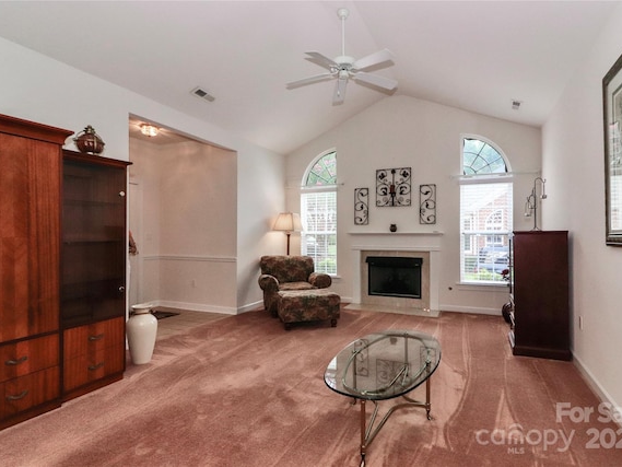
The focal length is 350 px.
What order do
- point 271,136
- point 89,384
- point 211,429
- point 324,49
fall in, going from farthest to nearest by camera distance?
point 271,136 > point 324,49 > point 89,384 > point 211,429

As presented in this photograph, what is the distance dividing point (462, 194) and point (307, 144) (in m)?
2.92

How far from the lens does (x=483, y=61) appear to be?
3620 millimetres

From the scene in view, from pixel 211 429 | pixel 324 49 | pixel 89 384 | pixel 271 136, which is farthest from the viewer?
pixel 271 136

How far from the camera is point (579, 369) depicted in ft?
10.1

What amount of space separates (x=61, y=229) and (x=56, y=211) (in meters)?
0.13

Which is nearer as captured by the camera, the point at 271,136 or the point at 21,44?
the point at 21,44

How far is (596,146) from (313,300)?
3327 mm

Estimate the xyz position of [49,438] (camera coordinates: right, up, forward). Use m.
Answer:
(-1.58, -1.24, 2.17)

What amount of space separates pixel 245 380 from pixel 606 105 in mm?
3459

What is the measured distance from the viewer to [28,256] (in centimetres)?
238

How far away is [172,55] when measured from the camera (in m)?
3.51

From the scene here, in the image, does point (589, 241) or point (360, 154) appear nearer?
point (589, 241)

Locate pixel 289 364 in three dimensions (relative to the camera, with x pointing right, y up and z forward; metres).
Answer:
(-0.21, -1.25, 3.36)

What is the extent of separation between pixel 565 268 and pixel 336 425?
2.79 metres

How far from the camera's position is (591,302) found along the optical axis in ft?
9.38

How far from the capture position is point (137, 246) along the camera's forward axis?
5827mm

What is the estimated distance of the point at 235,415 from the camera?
2.42 meters

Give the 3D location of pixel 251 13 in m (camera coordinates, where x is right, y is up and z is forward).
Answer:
(-0.55, 2.06, 3.30)

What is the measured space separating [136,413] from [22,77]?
280cm

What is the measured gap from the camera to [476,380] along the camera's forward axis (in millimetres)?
2964

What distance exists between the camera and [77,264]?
9.32 feet
